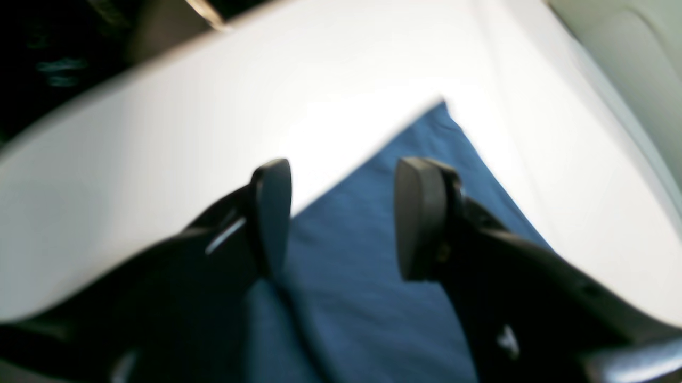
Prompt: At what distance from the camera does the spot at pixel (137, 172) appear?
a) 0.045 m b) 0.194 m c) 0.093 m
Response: b) 0.194 m

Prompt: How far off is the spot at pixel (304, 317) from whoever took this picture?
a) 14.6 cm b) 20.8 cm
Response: b) 20.8 cm

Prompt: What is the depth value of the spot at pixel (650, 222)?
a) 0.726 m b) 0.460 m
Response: b) 0.460 m

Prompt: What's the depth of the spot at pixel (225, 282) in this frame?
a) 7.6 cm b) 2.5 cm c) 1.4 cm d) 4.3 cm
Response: a) 7.6 cm

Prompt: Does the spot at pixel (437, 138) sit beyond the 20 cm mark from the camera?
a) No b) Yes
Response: b) Yes

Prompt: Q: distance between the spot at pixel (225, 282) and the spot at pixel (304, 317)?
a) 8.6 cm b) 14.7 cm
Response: b) 14.7 cm

